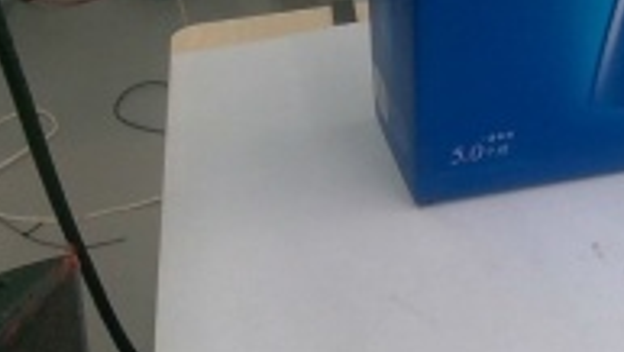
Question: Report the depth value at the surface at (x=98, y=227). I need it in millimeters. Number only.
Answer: 1430

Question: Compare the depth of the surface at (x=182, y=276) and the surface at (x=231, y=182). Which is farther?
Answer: surface at (x=231, y=182)

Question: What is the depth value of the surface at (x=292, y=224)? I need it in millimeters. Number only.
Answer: 392

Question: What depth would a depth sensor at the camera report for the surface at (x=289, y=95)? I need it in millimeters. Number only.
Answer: 508

